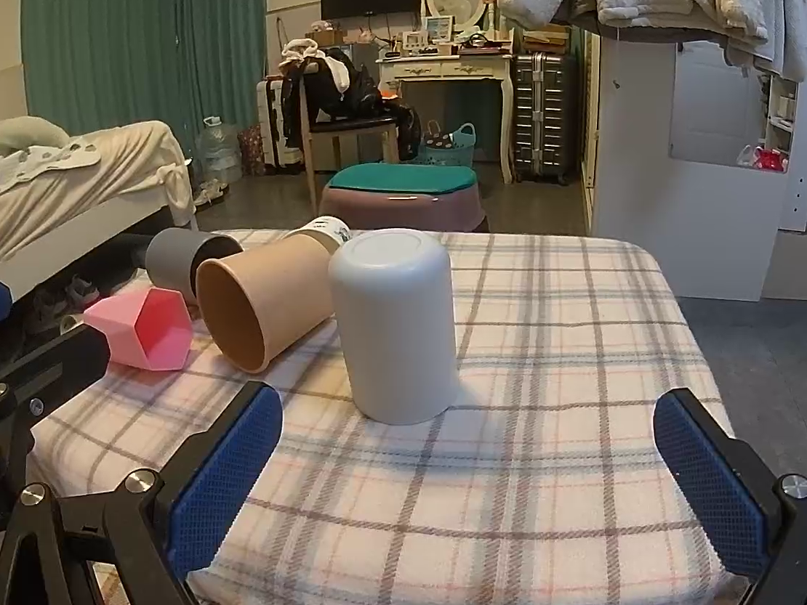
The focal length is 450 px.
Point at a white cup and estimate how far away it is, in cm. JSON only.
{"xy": [390, 279], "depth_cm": 22.0}
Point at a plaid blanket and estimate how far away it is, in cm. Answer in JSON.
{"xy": [504, 542], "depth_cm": 17.8}
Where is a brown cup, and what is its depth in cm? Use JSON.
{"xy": [265, 296], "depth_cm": 26.8}
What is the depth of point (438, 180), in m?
0.869
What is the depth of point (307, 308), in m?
0.301
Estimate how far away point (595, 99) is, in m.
1.786
